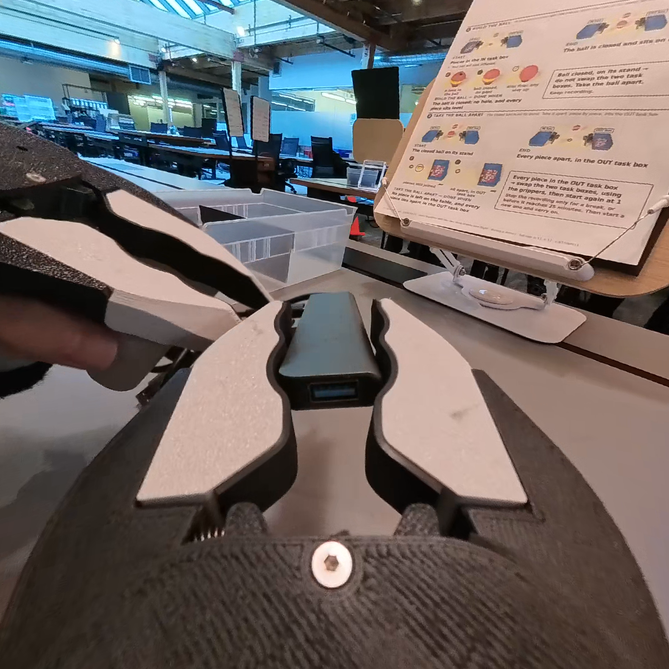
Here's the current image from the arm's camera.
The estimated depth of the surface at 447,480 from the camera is 7 cm.
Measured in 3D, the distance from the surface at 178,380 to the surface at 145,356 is 6 cm.
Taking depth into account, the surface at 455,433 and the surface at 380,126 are 215 cm apart.
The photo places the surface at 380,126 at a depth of 186 cm.
